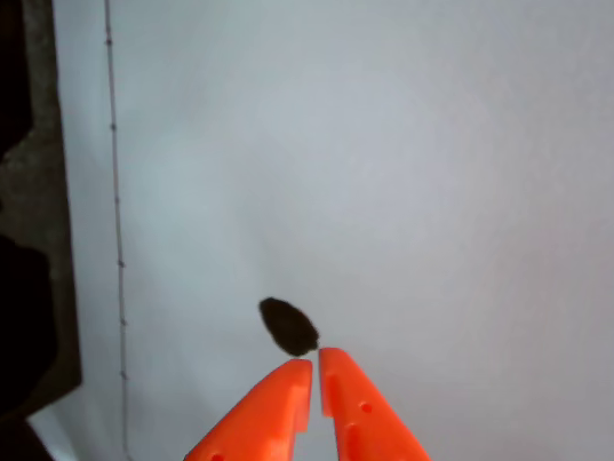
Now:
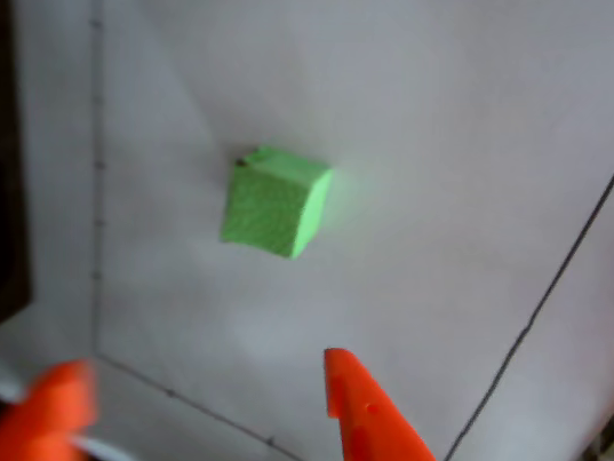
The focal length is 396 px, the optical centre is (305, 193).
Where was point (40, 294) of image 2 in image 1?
[86, 379]
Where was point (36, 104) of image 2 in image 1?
[76, 200]
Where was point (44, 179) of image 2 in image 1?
[84, 270]
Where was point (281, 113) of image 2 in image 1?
[272, 233]
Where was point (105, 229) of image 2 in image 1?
[128, 330]
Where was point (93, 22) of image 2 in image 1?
[111, 124]
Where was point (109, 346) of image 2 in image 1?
[136, 450]
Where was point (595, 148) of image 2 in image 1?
out of view
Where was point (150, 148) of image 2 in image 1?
[158, 253]
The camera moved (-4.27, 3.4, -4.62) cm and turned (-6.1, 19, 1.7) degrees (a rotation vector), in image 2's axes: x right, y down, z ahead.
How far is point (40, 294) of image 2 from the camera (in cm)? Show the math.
In image 1: (86, 379)
Lens distortion: small
With the camera's turn undone = (86, 379) rotated by (6.1, -19, -1.7) degrees = (-106, 385)
Parallax in x = -106 - 40 = -146 px
Pixels from centre = -106 - 305 = -411 px
Depth = (focal length × move right - pixels from centre × move ahead) / parallax = (396 × (-4.27) - (-411) × (-4.62)) / (-146) = (-1690.92 - 1898.82) / (-146) = -3589.74 / (-146) = 24.6 cm
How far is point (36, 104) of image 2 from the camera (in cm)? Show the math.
In image 1: (76, 200)
Lens distortion: small
With the camera's turn undone = (76, 200) rotated by (6.1, -19, -1.7) degrees = (-153, 164)
Parallax in x = -153 - 36 = -189 px
Pixels from centre = -153 - 305 = -458 px
Depth = (focal length × move right - pixels from centre × move ahead) / parallax = (396 × (-4.27) - (-458) × (-4.62)) / (-189) = (-1690.92 - 2115.96) / (-189) = -3806.88 / (-189) = 20.1 cm
